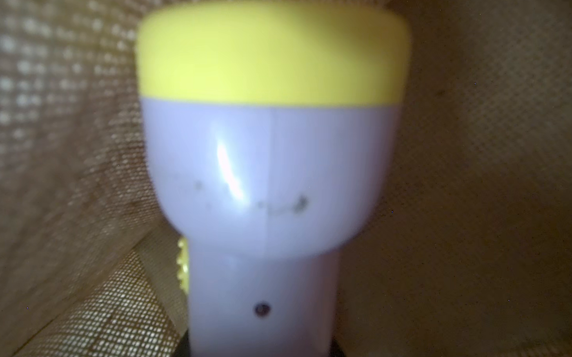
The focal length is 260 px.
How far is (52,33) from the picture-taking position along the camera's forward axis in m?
0.039

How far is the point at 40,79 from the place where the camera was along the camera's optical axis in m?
0.040

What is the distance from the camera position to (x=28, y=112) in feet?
0.134

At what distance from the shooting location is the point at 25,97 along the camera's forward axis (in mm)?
40

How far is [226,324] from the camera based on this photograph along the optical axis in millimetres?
55

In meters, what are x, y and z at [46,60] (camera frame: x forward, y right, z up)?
(0.040, -0.040, 0.018)

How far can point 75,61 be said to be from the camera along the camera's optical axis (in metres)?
0.043

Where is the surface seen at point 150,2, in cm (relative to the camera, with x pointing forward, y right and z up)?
(4.6, -2.5, 3.0)

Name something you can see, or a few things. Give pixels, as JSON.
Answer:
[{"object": "lilac flashlight", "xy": [271, 179]}]

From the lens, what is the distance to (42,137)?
1.73 inches

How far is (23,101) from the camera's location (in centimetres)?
4.0
